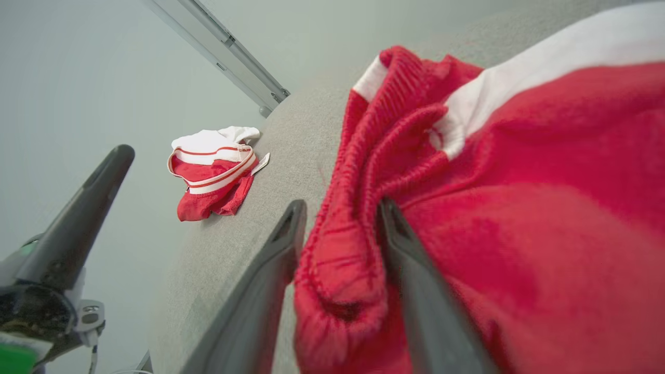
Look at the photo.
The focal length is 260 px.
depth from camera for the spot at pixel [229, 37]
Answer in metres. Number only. 0.93
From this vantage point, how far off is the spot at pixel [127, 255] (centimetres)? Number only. 78
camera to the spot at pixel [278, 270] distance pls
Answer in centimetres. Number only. 8
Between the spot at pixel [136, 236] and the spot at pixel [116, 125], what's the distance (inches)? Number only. 14
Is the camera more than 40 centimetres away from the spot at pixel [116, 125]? yes
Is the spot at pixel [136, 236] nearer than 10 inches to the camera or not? no
